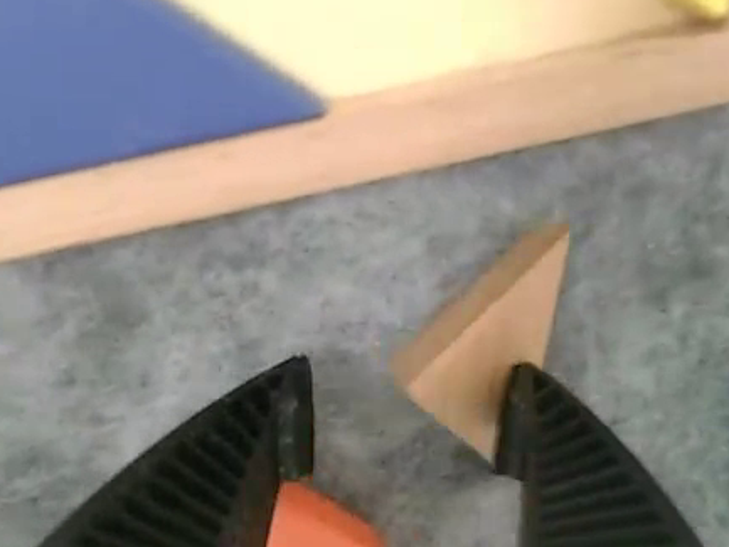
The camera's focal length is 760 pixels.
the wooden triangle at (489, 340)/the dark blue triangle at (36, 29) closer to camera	the dark blue triangle
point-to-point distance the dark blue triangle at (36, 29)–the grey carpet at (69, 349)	51 mm
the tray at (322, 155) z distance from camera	103 mm
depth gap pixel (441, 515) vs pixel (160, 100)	51 mm
